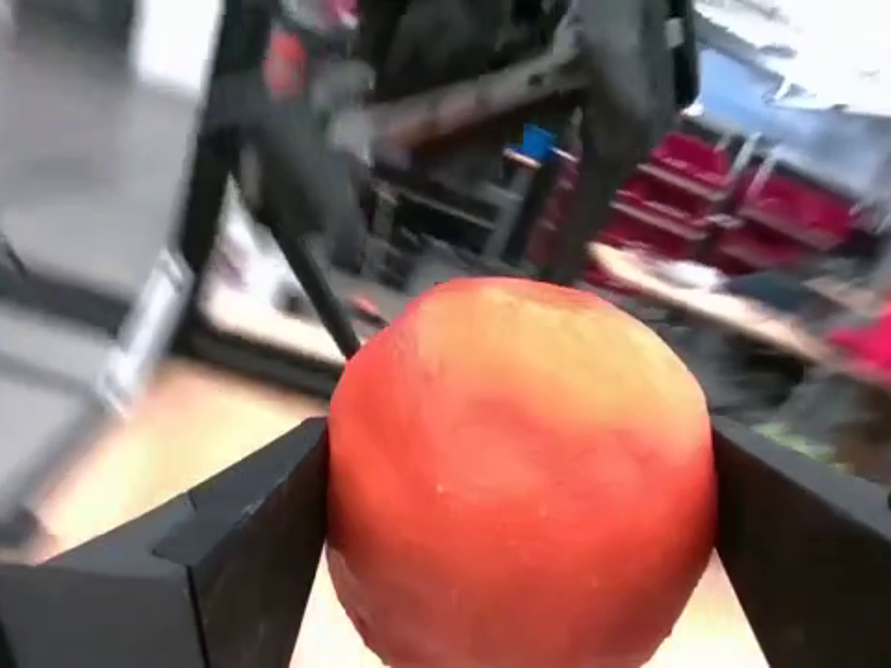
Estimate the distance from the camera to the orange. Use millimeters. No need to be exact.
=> 82 mm
